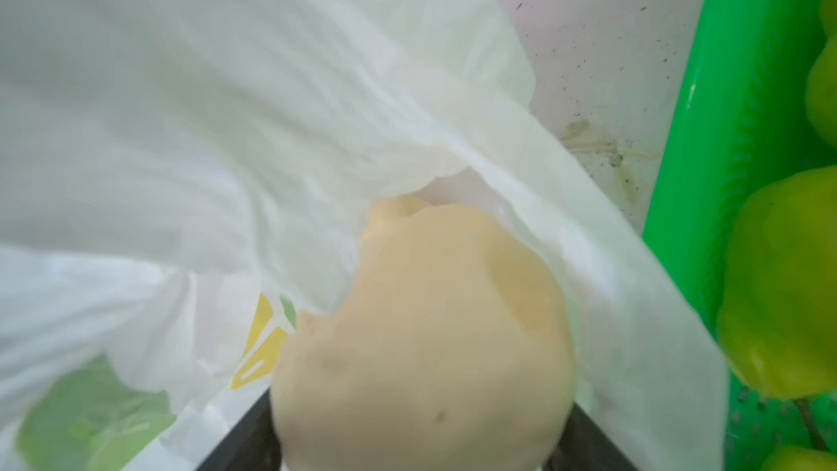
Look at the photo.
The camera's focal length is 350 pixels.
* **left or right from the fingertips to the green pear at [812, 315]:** right
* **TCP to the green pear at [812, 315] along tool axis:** 1.0 in
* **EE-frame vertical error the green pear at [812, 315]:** 0.2 in up
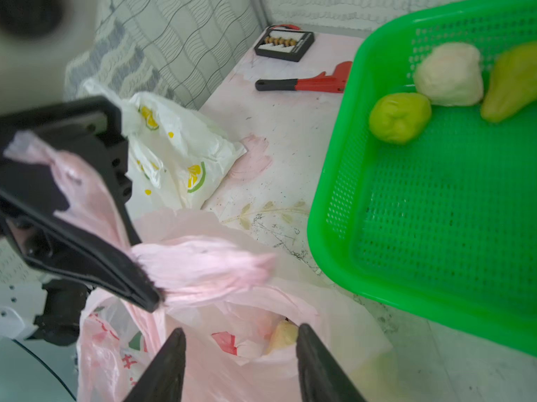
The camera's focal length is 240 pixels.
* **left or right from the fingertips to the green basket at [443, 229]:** right
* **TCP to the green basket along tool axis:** 7.4 in
